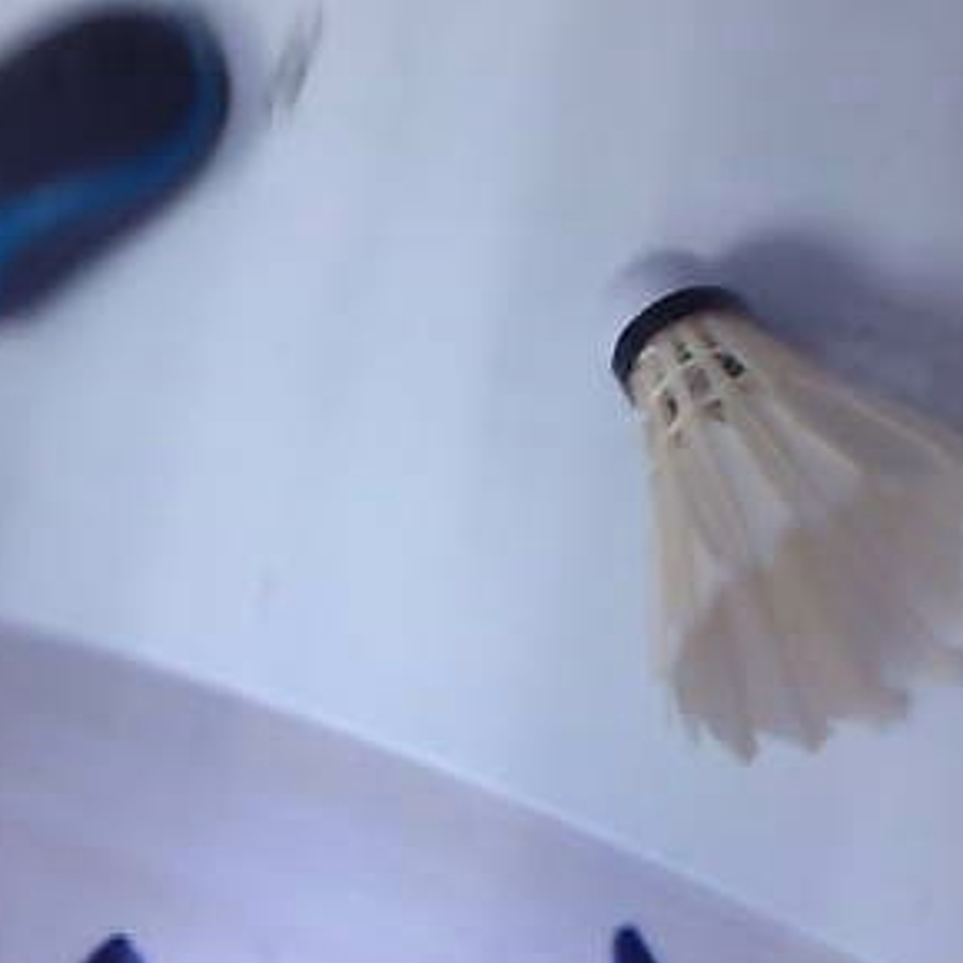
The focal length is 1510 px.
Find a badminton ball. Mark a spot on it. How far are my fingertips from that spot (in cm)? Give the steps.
Where the fingertips would meet: at (386, 951), depth ≈ 9.6 cm
Badminton ball: at (845, 549), depth ≈ 24.6 cm
Ahead = object depth - fingertip depth = 24.6 - 9.6 = 15.0 cm
Right of the fingertips ≈ 6.1 cm
Down from the fingertips ≈ -0.7 cm
Total distance = √(ahead² + right² + down²) = √(15.0² + 6.1² + (-0.7)²) = 16.2 cm
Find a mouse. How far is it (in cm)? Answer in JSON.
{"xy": [78, 134], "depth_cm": 34.6}
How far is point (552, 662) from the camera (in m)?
0.284
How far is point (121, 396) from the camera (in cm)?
35.8
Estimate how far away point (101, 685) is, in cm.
41.6
